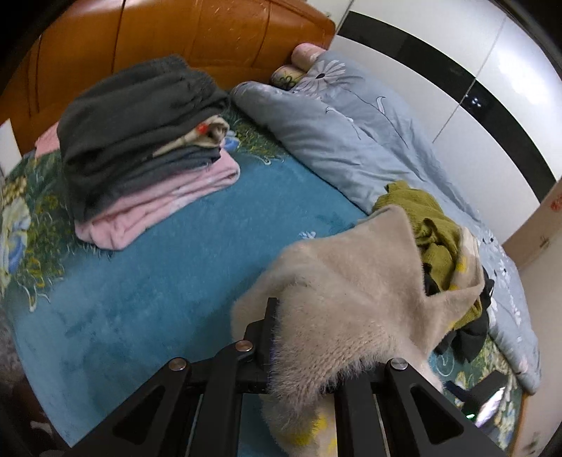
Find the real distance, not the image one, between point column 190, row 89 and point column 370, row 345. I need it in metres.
They're about 0.328 m apart.
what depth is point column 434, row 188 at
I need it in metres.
Maybe 0.778 m.
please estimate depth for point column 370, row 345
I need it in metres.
Approximately 0.069 m.
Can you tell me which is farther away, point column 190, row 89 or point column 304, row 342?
It would be point column 190, row 89.
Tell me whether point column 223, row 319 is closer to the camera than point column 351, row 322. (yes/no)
no
